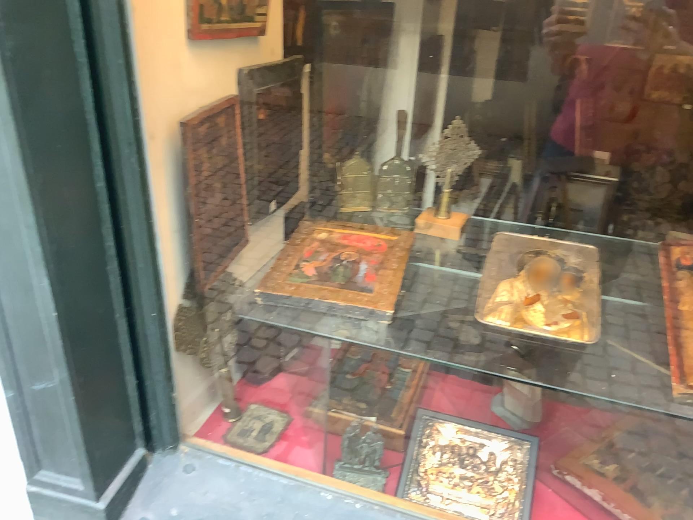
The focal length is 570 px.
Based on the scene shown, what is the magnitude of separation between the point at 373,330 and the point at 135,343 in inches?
18.8

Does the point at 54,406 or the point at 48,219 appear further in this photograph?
the point at 54,406

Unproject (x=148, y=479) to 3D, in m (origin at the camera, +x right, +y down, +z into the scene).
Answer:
(-0.41, 0.47, 1.22)

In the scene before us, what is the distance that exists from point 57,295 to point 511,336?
2.57 ft

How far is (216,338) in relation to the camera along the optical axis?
1396 millimetres

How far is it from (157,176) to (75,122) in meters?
0.21

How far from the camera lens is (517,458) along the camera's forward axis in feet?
3.96

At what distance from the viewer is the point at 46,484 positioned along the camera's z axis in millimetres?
1146

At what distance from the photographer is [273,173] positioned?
925 millimetres

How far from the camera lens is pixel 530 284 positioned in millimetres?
977

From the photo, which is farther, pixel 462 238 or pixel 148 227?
pixel 148 227

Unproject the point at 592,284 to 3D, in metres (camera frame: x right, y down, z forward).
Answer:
(0.37, 0.04, 0.84)

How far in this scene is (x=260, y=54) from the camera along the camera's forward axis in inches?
53.5

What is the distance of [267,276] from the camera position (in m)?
1.14

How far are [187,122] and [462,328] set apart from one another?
0.67 metres

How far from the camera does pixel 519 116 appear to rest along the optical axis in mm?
776

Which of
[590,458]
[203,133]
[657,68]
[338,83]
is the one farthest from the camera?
[590,458]

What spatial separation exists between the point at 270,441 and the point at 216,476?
0.55 ft

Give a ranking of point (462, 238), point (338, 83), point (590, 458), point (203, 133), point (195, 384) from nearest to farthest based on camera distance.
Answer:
point (338, 83)
point (462, 238)
point (203, 133)
point (590, 458)
point (195, 384)

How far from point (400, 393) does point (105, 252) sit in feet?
1.93

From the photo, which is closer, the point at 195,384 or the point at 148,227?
the point at 148,227

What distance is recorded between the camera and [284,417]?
1.42 metres

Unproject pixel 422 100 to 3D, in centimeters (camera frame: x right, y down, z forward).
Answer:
(12, -23, 81)
